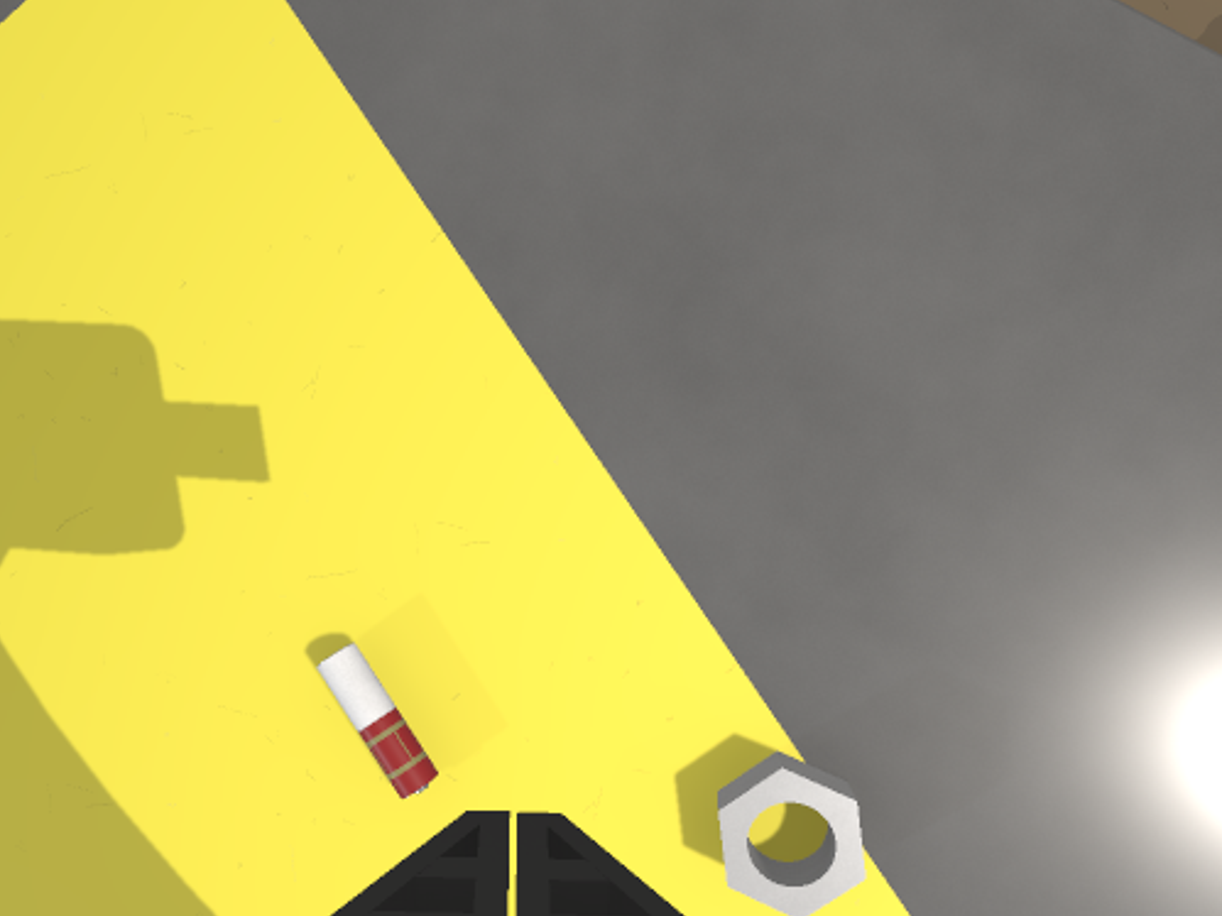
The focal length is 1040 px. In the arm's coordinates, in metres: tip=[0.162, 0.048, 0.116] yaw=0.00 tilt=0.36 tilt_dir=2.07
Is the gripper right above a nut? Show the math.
Nut: at (802, 875)
Going straight down, the gripper lands at: (634, 626)
Offset right in the image ≈ 0.052 m
Offset up in the image ≈ -0.069 m
Image right, in the arm's axes = (cos(yaw), sin(yaw)) = (cos(0.00), sin(0.00)) = (1.000, 0.000)
Image up, in the arm's axes = (-sin(yaw), cos(yaw)) = (0.000, 1.000)
Move = offset right × image right + offset up × image up = 0.052 × (1.000, 0.000) + (-0.069) × (0.000, 1.000) = (0.052, -0.069) m
Target = tip + move = (0.162, 0.048) + (0.052, -0.069) = (0.214, -0.021) m
Length of the move = √(0.052² + (-0.069)²) = 0.086 m
Lined up (within 0.02 m)? 0.086 ≥ 0.02, so no
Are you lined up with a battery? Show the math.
Battery: at (378, 721)
Going straight down, the gripper lands at: (634, 626)
Offset right in the image ≈ -0.077 m
Offset up in the image ≈ -0.031 m
Image right, in the arm's axes = (cos(yaw), sin(yaw)) = (cos(0.00), sin(0.00)) = (1.000, 0.000)
Image up, in the arm's axes = (-sin(yaw), cos(yaw)) = (0.000, 1.000)
Move = offset right × image right + offset up × image up = -0.077 × (1.000, 0.000) + (-0.031) × (0.000, 1.000) = (-0.077, -0.031) m
Target = tip + move = (0.162, 0.048) + (-0.077, -0.031) = (0.085, 0.017) m
Length of the move = √((-0.077)² + (-0.031)²) = 0.083 m
Lined up (within 0.02 m)? 0.083 ≥ 0.02, so no
